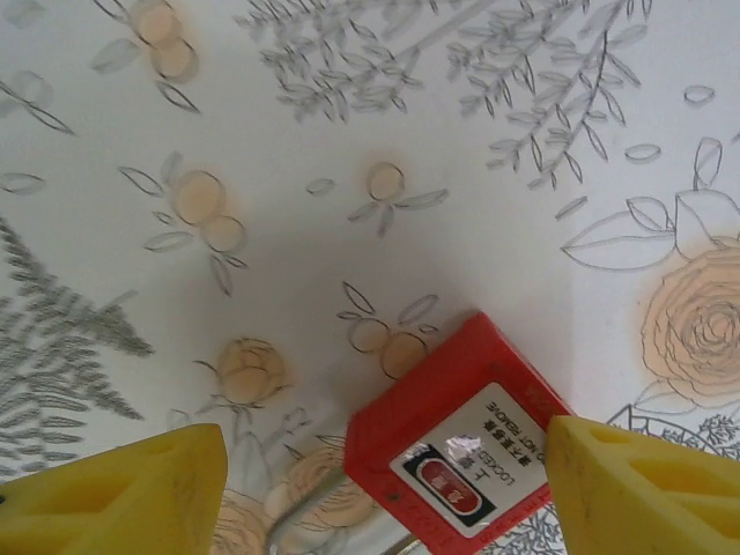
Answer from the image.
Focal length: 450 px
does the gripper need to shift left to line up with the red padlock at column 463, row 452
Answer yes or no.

no

